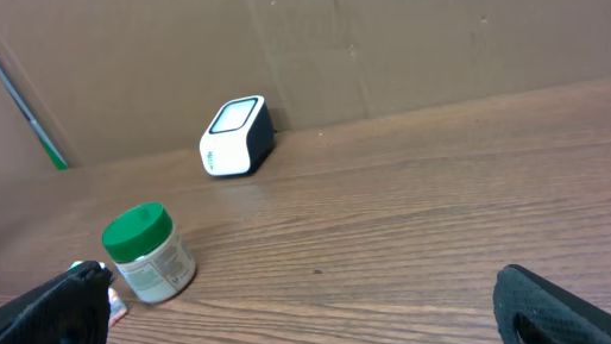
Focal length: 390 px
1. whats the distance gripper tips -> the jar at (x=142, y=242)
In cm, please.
32.1 centimetres
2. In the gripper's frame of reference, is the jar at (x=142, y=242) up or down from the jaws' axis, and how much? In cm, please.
down 16.8 centimetres
